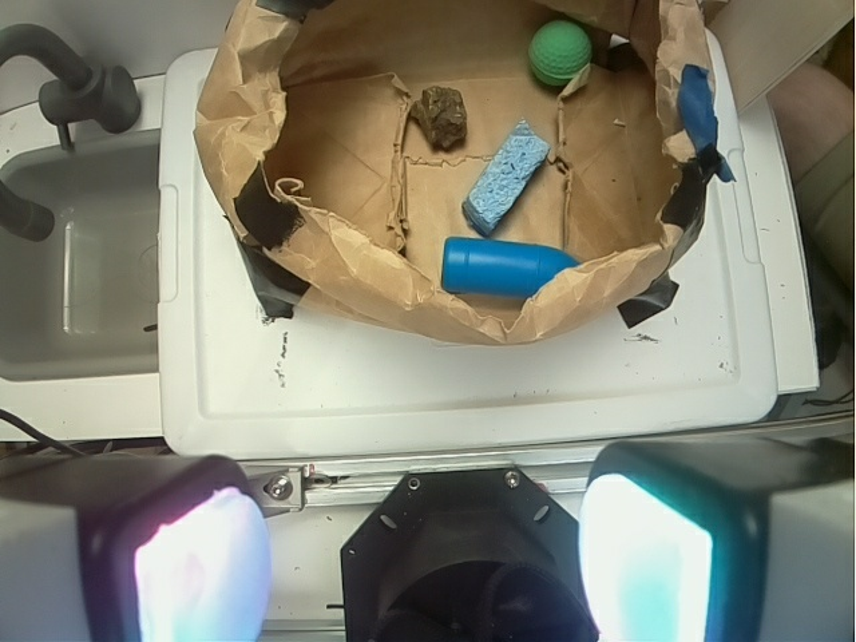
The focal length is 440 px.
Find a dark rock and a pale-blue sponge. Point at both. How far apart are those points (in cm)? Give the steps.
Dark rock: at (442, 113), depth ≈ 27.6 cm
Pale-blue sponge: at (522, 154), depth ≈ 27.2 cm
Difference across the image ≈ 5.7 cm
Depth difference = 27.6 − 27.2 = 0.4 cm
Straight-line distance = √(difference across the image² + depth difference²) = √(5.7² + 0.4²) = 5.7 cm
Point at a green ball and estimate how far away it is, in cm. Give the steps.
Location: (559, 50)
Opposite edges: (535, 75), (581, 28)
Size in pixels = √((581 − 535)² + (75 − 28)²) = 66 px
Actual size ≈ 3.8 cm
Distance = focal length × actual size / size in pixels = 440 × 3.8 / 66 = 25.3 cm
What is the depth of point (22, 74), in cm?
31.2
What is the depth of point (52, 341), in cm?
37.0
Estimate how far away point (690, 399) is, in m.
0.277
